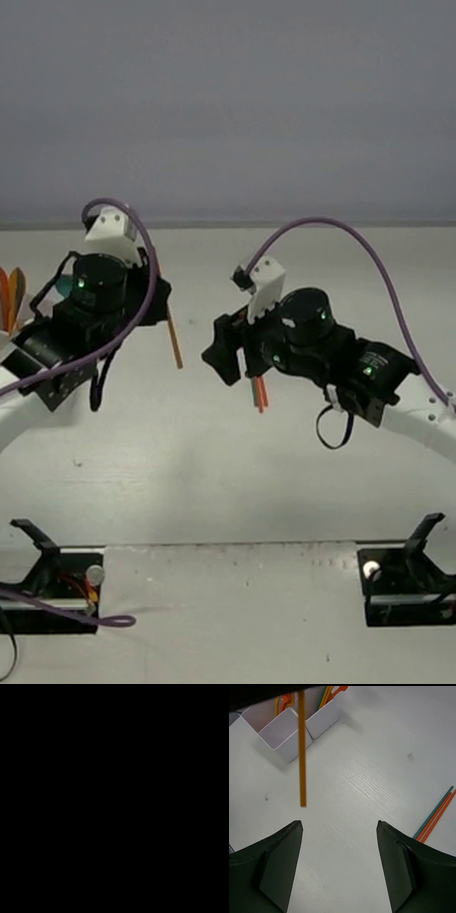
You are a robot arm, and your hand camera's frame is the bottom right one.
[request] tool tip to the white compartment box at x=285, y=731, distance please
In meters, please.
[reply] 0.378 meters
